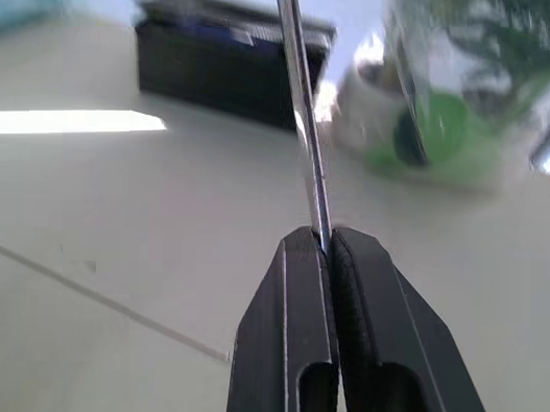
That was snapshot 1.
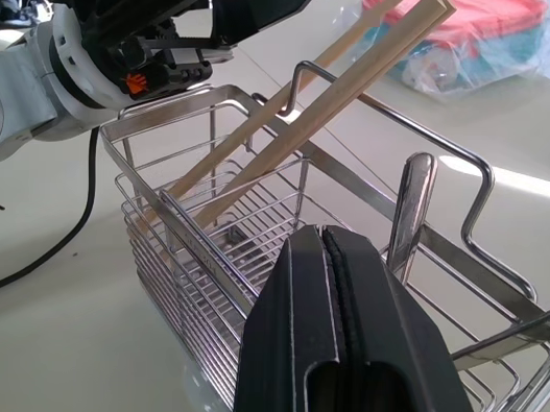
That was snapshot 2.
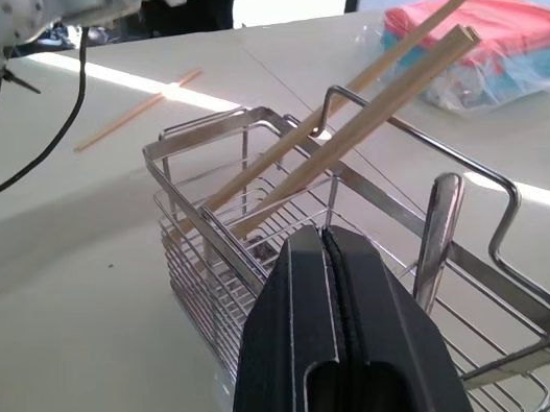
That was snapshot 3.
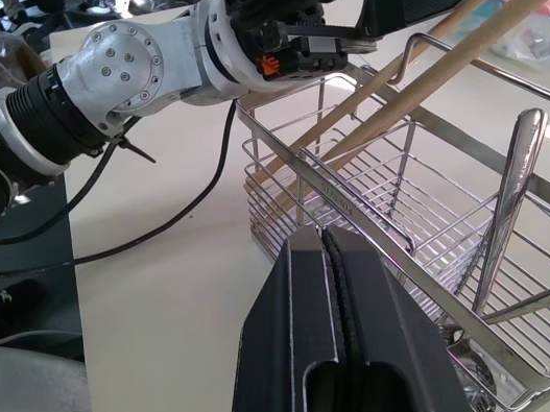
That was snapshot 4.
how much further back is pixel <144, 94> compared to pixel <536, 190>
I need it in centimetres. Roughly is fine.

by 7 centimeters

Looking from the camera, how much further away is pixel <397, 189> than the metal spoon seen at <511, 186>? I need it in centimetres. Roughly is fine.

I'd say 15 centimeters.

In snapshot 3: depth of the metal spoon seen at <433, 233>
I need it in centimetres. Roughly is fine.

The depth is 16 centimeters.

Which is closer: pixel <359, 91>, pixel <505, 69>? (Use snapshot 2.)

I'd say pixel <359, 91>.

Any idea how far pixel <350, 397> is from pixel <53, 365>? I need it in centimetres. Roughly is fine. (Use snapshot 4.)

~47 centimeters

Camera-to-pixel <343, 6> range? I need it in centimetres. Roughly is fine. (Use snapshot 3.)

I'd say 114 centimeters.

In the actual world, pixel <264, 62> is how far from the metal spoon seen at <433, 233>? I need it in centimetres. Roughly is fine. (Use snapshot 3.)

It comes to 55 centimeters.

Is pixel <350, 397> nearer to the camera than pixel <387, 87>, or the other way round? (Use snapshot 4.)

Pixel <350, 397> is nearer.

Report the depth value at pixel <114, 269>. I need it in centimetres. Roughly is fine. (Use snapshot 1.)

The depth is 27 centimeters.

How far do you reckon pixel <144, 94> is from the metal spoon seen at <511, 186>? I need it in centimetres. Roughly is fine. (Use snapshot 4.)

Best guess: 20 centimeters.

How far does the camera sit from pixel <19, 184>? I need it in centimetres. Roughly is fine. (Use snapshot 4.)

Approximately 27 centimeters.

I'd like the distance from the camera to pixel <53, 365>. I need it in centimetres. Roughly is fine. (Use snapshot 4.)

Its depth is about 43 centimeters.

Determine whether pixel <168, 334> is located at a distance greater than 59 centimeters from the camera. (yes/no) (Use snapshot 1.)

no

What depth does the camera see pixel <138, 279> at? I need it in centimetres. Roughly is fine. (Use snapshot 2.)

That's 30 centimeters.

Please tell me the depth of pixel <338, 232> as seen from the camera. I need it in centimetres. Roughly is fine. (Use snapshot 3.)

Depth: 9 centimeters.

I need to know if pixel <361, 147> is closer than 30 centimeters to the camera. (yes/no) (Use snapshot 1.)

no

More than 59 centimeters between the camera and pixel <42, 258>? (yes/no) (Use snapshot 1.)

no

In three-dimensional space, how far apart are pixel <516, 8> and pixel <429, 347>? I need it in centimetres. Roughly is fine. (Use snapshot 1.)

Best guess: 32 centimeters.

